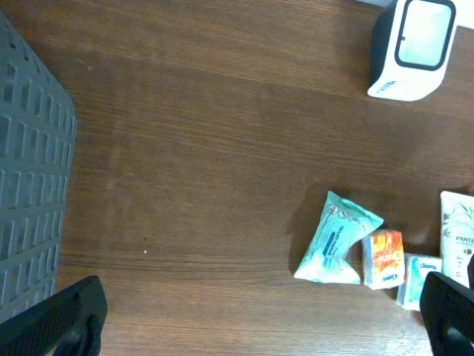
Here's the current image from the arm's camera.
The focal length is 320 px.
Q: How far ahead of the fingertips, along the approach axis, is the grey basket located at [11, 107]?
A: 148 millimetres
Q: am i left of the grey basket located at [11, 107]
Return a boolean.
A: false
